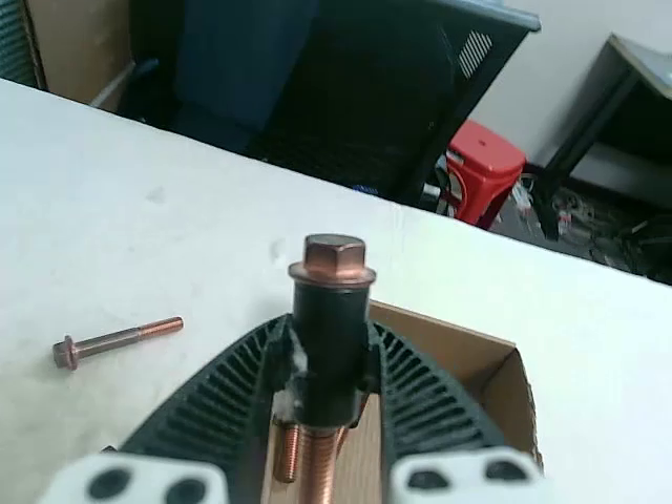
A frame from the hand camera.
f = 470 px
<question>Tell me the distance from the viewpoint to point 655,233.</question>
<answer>193.1 centimeters from the camera.</answer>
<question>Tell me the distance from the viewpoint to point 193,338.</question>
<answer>31.2 centimeters from the camera.</answer>
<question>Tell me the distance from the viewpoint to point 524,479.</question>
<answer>7.4 centimeters from the camera.</answer>
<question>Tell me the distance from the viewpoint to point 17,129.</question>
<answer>41.3 centimeters from the camera.</answer>
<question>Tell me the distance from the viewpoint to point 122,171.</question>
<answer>41.0 centimeters from the camera.</answer>
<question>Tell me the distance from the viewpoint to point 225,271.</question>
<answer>36.1 centimeters from the camera.</answer>
